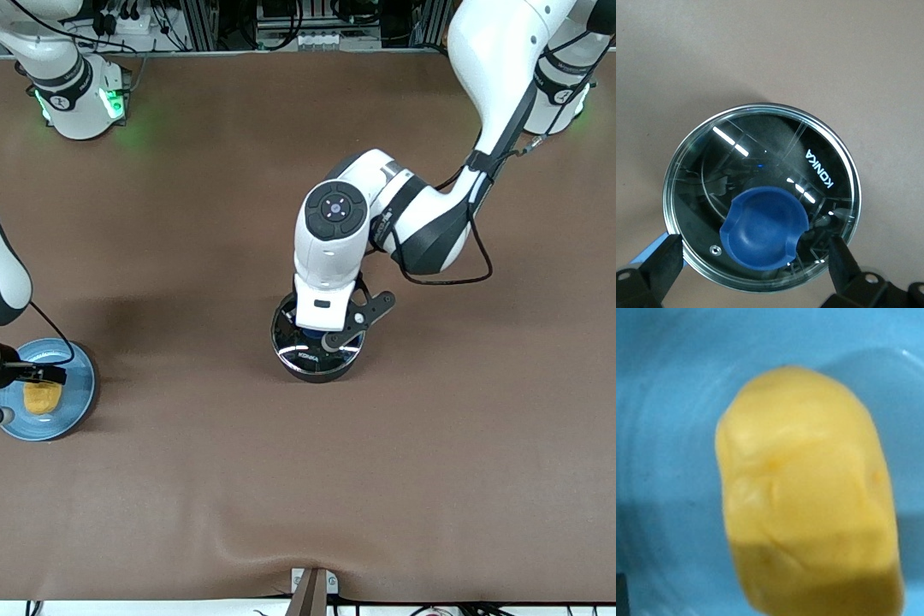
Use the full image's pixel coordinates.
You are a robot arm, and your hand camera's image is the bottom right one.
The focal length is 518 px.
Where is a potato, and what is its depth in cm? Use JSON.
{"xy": [809, 504], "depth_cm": 13.8}
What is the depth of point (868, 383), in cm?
18.3
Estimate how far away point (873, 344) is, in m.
0.180
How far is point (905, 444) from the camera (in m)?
0.186
